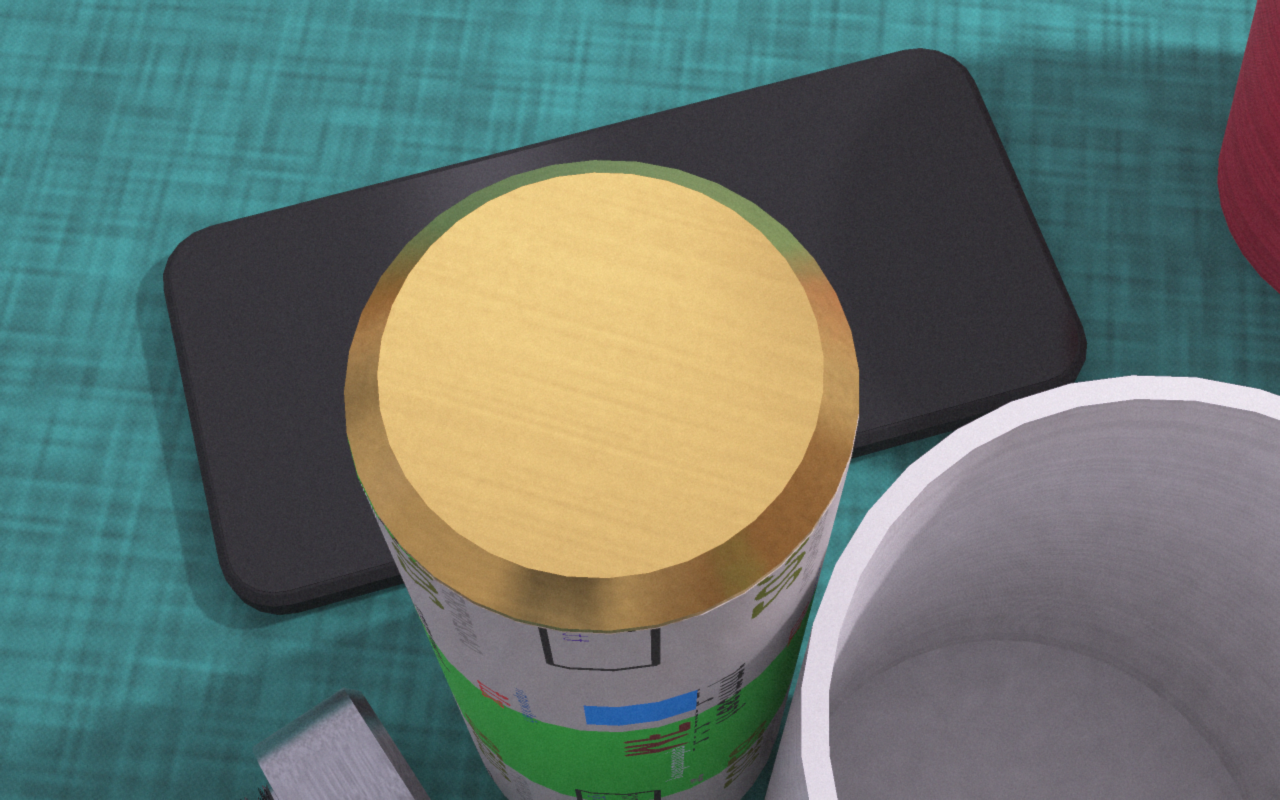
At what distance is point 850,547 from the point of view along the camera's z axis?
19.8cm

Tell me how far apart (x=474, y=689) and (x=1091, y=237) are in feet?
0.57

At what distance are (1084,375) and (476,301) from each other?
174 millimetres

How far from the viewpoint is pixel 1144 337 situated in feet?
1.07

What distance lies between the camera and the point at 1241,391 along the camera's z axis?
20.5 cm

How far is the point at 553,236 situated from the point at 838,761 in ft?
0.46

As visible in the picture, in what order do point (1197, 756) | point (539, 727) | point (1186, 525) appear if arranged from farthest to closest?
point (1197, 756) > point (1186, 525) > point (539, 727)

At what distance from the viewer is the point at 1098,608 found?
275 millimetres

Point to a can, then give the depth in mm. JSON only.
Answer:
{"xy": [608, 471], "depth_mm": 171}

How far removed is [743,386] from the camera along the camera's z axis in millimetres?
175

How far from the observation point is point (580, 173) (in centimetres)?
18.5

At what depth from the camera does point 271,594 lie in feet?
0.98

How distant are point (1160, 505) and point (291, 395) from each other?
15.5cm

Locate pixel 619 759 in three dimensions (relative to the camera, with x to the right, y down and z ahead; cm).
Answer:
(-0.3, 4.6, 22.2)

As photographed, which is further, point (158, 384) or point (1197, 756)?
point (158, 384)

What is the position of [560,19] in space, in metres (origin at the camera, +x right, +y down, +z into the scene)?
(-0.016, -0.077, 0.355)

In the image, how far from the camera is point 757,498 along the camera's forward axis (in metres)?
0.17

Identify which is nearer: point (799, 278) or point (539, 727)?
point (799, 278)
